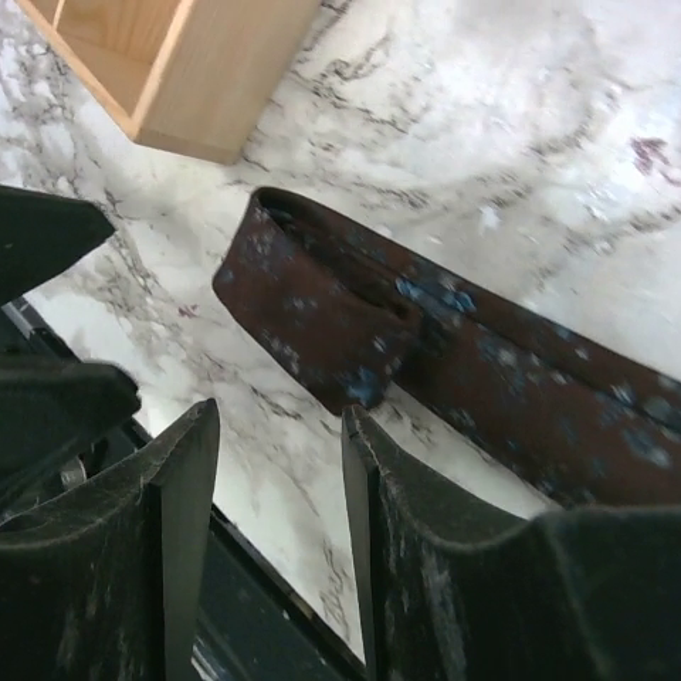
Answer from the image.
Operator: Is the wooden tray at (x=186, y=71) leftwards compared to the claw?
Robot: Yes.
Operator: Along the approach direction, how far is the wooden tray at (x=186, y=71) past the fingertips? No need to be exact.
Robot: 12 cm.
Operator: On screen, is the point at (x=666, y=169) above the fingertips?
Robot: Yes.
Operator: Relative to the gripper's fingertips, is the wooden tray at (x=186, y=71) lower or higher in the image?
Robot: Higher.
